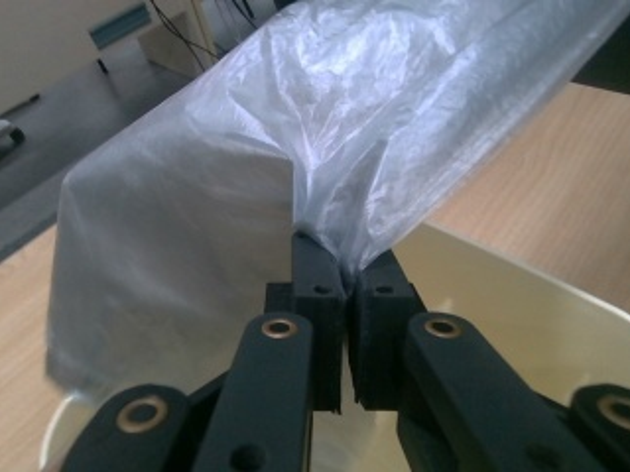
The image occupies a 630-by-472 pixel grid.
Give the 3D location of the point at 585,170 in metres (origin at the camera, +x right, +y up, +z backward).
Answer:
(0.227, 0.055, -0.370)

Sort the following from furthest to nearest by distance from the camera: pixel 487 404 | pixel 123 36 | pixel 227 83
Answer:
pixel 123 36 > pixel 227 83 > pixel 487 404

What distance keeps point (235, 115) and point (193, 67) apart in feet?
5.754

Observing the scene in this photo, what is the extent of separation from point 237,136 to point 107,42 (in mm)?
1490

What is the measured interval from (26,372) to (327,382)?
0.338m

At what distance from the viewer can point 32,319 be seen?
0.351 m

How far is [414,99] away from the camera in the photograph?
111mm

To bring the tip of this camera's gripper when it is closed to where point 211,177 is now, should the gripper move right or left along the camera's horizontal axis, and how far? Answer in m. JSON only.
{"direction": "left", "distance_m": 0.034}

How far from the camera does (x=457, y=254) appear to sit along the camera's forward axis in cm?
17.2

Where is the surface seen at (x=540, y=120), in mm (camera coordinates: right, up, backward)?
(214, 110, -418)

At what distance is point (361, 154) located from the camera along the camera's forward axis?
0.106 meters

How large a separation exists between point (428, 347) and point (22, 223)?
162.4 cm

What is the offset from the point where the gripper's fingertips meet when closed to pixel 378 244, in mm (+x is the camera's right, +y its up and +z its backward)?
(11, 5, 17)

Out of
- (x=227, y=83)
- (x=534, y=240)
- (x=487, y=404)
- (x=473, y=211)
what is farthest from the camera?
(x=473, y=211)

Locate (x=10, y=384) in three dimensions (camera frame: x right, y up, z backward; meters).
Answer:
(-0.235, -0.115, -0.314)

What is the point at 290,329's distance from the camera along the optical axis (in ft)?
0.234

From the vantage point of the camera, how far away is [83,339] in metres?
0.156

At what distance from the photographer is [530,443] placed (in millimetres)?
50

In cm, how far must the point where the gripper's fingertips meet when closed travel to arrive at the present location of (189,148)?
5.4

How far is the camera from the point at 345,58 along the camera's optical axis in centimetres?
13.0

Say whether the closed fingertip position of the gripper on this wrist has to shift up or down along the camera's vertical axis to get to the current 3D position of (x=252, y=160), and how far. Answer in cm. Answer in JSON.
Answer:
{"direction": "up", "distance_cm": 2.8}

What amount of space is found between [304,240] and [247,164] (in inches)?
1.24

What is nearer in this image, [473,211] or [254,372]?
[254,372]

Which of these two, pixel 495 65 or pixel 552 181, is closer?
pixel 495 65

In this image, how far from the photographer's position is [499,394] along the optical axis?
0.188ft

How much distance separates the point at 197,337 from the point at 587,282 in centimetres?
27.4

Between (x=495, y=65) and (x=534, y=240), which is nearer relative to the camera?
(x=495, y=65)
